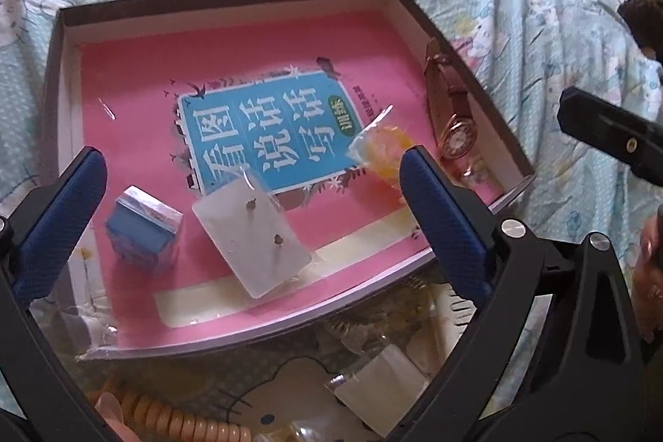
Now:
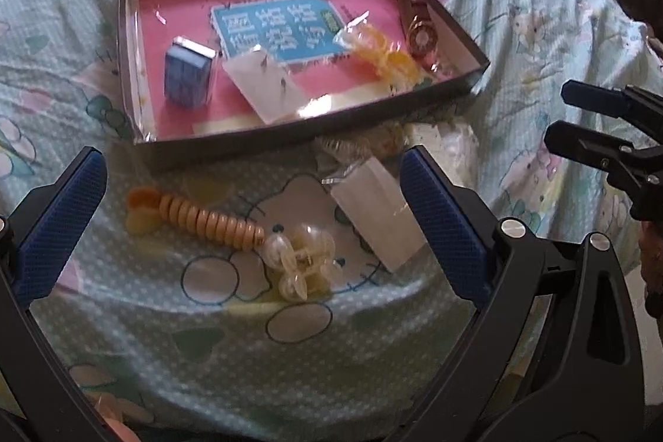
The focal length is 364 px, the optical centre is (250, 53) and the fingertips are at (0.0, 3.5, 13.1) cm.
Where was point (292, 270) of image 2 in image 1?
out of view
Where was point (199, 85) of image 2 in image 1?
[160, 254]
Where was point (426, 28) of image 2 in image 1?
[464, 128]
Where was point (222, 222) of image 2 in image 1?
[200, 430]
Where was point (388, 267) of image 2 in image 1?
out of view
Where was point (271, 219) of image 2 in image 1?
[259, 411]
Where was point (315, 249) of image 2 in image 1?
out of view
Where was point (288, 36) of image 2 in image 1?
[285, 146]
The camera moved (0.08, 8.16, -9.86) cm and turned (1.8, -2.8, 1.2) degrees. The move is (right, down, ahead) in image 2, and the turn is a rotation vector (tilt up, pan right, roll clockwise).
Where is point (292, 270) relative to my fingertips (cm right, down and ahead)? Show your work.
Match in image 1: out of view, so can't triangulate
Estimated depth ≈ 16.5 cm
Right of the camera ≈ 2.2 cm
Down from the camera ≈ 11.4 cm
From the fingertips = (right, down, depth) - fingertips = (2.2, 11.4, 16.5) - (0.0, 3.5, 13.1) = (2.2, 7.9, 3.4) cm
If I closed now, would that point be between the fingertips? no
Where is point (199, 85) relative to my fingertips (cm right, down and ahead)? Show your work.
Match in image 1: (160, 254)
Lens distortion: too large to triangulate
Estimated depth ≈ 24.4 cm
Right of the camera = (x - centre x) * depth / focal length = (199 - 250) * 24.4 / 364 = -3.4 cm
Down from the camera = (y - centre y) * depth / focal length = (85 - 53) * 24.4 / 364 = 2.1 cm
From the fingertips = (right, down, depth) - fingertips = (-3.4, 2.1, 24.4) - (0.0, 3.5, 13.1) = (-3.4, -1.4, 11.3) cm
If I closed now, would that point be between the fingertips? no
